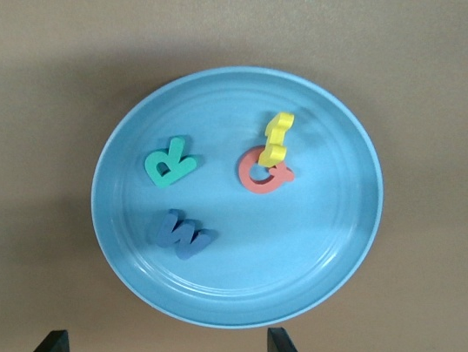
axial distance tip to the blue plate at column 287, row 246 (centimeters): 9.7
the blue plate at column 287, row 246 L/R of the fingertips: right
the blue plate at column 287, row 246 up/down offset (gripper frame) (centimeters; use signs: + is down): -2.1
